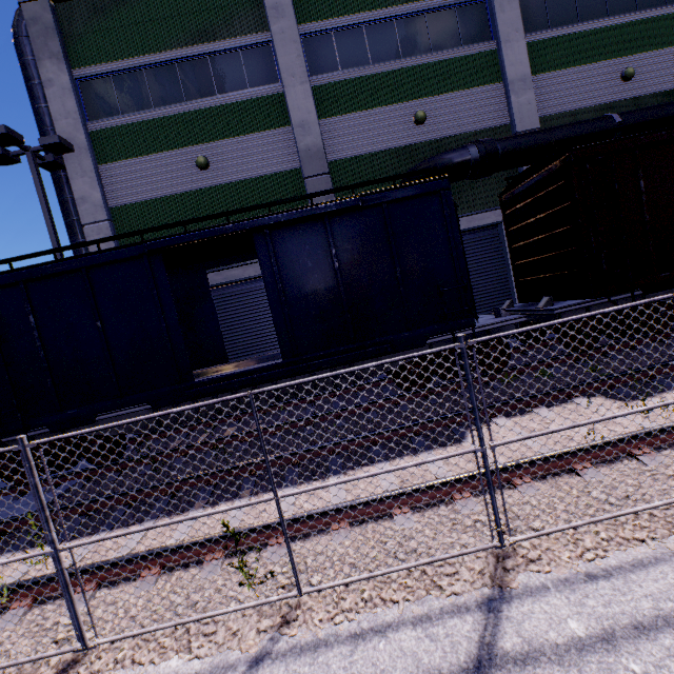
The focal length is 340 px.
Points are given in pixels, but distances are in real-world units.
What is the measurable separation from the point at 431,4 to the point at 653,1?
28.1ft

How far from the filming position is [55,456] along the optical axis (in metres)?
7.75

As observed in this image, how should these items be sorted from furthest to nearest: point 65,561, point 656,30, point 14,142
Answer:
point 656,30 → point 14,142 → point 65,561

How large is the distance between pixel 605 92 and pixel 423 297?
12663mm

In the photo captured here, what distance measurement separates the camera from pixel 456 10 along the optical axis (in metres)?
12.4

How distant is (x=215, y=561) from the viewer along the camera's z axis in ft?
12.9

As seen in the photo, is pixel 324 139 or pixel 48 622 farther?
pixel 324 139

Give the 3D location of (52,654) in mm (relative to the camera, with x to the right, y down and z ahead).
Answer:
(-2729, 3042, 3229)

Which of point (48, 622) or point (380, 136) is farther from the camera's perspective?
point (380, 136)

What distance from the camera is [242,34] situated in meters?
11.9

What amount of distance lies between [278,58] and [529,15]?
9.45 m

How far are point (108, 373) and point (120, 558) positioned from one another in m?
4.56

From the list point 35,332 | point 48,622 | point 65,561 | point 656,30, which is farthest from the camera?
point 656,30

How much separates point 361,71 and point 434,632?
15315mm

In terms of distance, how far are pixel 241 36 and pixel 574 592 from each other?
16.6m

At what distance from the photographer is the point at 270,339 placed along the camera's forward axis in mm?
12914

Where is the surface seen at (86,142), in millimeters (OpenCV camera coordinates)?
(-8680, -6743, 11695)

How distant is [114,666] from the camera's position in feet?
10.0

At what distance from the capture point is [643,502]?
3482mm

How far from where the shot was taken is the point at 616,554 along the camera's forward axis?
3039 mm

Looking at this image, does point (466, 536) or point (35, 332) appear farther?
point (35, 332)

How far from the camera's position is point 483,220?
42.0 feet

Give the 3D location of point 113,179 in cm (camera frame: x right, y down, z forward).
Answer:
(-798, -562, 1202)
